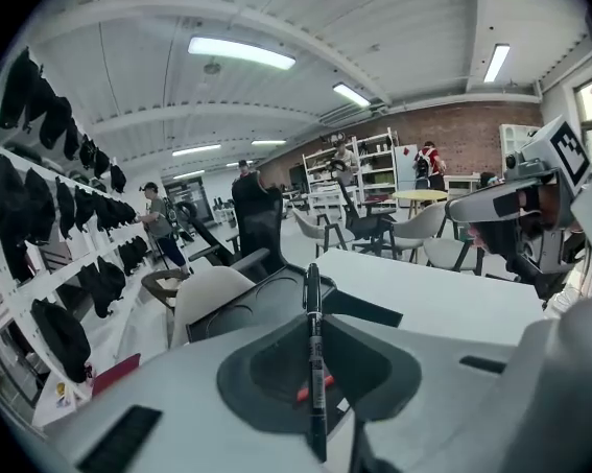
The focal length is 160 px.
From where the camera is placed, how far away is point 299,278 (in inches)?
12.11

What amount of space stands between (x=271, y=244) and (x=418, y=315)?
0.867 metres

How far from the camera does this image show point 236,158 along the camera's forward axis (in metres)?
5.077

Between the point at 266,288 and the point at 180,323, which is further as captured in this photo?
the point at 180,323

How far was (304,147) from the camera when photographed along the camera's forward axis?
4.844 m

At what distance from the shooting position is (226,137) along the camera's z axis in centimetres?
380.3

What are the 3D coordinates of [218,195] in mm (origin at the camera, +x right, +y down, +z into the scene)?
(-2670, -1399, 5120)

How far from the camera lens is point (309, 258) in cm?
225.8

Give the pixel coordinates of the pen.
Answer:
(312,335)

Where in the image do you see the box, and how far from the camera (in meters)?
[247,312], 0.246 meters

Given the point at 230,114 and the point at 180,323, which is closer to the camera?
the point at 180,323

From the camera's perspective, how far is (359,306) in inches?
8.90

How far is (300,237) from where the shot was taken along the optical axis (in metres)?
3.137

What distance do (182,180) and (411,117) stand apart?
7002mm

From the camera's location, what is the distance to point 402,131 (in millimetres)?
3003

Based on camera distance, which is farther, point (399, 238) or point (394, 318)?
point (399, 238)

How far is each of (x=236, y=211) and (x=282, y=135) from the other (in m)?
4.519

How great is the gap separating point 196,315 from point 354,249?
73.68 inches

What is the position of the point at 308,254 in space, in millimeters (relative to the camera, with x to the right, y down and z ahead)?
(190, 272, 2383)
